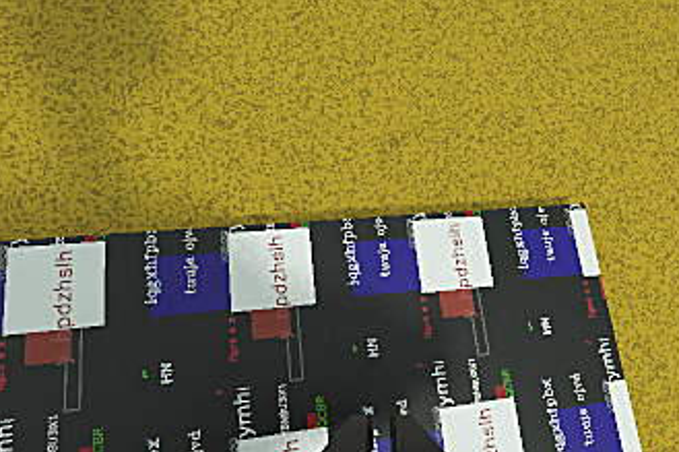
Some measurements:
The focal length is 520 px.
[INFO] vertical TCP jog to the book in wrist frame (cm; positive means down): -0.5
[INFO] offset to the spot at [419, 333], gripper frame (cm; positive means right and down and forward): 1.4, -1.6, 3.3
[INFO] lateral correction for the book: left
[INFO] the book depth (cm): 17.0
